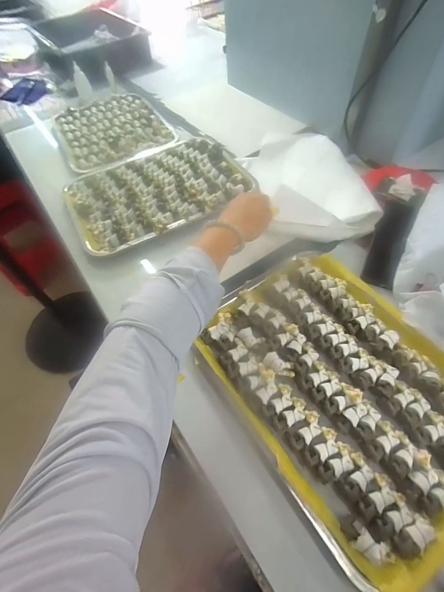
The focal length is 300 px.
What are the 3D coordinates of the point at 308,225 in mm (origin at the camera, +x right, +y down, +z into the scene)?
(149, -122, 512)

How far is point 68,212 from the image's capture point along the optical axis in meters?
0.58

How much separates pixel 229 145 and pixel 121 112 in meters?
0.34

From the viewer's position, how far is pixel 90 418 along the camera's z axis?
7.77 inches

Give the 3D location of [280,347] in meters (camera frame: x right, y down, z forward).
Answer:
(0.077, 0.068, 0.390)

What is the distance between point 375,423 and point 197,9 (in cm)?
177.0

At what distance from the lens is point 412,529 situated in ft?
0.91

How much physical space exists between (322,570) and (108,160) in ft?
2.56

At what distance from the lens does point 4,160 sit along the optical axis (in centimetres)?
109.4

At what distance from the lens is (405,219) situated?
47.1 cm

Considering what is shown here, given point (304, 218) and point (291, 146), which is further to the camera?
point (291, 146)

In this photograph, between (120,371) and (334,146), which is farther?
(334,146)

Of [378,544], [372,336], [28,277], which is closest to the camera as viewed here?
[378,544]

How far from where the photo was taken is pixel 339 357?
384mm

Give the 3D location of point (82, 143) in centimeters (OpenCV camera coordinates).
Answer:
(-34.5, -37.8, 73.6)

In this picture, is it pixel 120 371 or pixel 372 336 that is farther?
pixel 372 336

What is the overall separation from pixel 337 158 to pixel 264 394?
1.766 ft

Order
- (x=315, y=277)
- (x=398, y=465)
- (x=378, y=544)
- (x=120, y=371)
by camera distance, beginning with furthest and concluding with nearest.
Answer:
(x=315, y=277) > (x=398, y=465) > (x=378, y=544) > (x=120, y=371)

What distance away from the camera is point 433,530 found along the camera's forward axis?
0.901ft

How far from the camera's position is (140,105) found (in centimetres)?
83.4

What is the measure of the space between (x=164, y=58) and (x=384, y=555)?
4.657 ft

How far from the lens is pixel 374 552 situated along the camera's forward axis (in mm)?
268

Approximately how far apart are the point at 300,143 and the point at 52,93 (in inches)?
35.01
